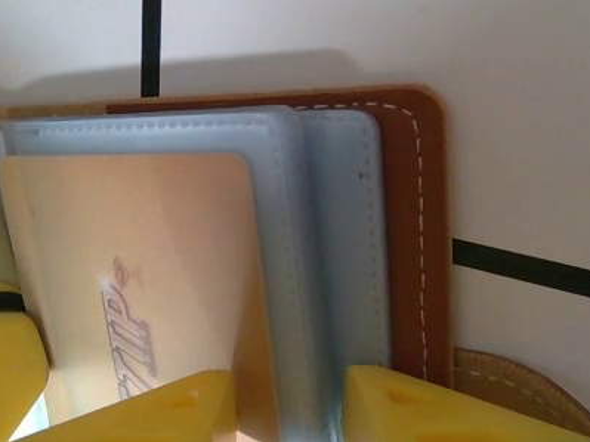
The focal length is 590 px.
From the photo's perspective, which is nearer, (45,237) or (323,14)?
(323,14)

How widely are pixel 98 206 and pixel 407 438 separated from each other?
6.7 cm

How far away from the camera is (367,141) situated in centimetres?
8.5

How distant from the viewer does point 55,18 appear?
104 millimetres

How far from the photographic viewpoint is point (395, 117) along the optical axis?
0.084m

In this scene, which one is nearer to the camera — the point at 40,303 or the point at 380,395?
the point at 380,395

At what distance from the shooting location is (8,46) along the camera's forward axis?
11.0 centimetres

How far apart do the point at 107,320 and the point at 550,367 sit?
0.255 feet

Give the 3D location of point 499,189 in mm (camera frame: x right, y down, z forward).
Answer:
(29, -4, 82)

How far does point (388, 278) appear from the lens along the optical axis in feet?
0.302

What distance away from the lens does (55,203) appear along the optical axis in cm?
11.0

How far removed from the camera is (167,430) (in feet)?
0.234

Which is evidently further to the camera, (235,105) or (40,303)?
(40,303)

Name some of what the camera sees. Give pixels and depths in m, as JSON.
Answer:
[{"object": "blue-grey leaf", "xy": [318, 265], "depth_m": 0.093}, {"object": "brown cover", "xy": [416, 235], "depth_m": 0.089}]

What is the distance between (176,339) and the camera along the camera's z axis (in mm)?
106

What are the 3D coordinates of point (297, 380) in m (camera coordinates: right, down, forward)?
(0.000, 0.026, 0.097)

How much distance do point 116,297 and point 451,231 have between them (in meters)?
0.063
